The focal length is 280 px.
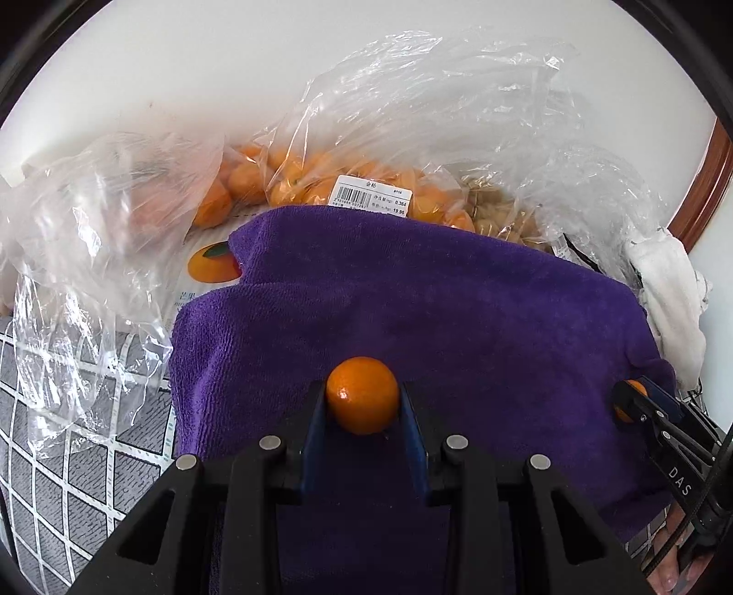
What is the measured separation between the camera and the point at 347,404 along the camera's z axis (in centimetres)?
10.4

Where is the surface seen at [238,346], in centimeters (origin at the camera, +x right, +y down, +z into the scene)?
(-4.9, 1.1, 10.3)

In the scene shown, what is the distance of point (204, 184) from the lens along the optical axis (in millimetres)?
146

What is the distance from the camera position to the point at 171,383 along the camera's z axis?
99 millimetres

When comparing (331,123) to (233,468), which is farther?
(331,123)

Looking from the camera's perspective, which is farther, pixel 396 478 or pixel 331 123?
pixel 331 123

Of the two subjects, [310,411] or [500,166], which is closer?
[310,411]

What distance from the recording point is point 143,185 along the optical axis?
12.5 centimetres

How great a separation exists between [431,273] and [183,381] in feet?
0.487

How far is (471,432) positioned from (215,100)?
13.49 inches

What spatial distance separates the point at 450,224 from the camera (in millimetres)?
195

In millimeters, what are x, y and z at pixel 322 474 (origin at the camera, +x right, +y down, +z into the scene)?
(-17, 66, 105)

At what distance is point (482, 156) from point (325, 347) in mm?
222

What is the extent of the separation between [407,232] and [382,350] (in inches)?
2.82

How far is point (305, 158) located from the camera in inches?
7.44

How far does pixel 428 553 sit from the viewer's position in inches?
3.59

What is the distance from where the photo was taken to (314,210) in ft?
0.505

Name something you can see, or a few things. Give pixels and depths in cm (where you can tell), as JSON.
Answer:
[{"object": "small round orange kumquat", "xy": [362, 395], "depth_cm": 10.4}, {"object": "purple towel", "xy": [412, 311], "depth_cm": 16.3}, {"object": "grey grid-patterned mat", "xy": [60, 458]}]
